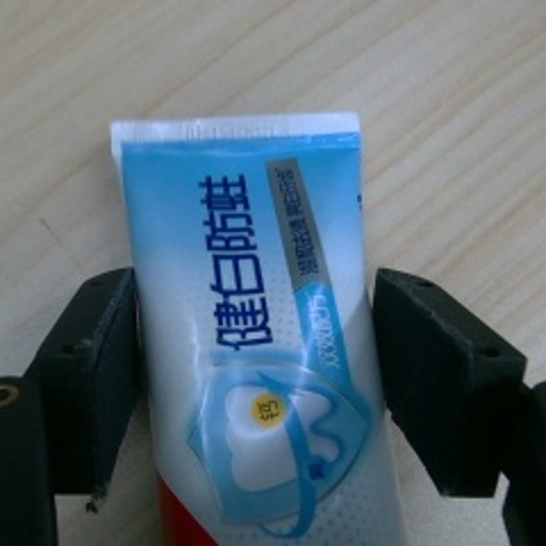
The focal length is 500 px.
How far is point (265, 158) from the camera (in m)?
0.093
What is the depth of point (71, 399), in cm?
6.8
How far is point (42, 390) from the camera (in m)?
0.068
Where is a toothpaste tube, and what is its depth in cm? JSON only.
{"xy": [242, 185], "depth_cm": 9.1}
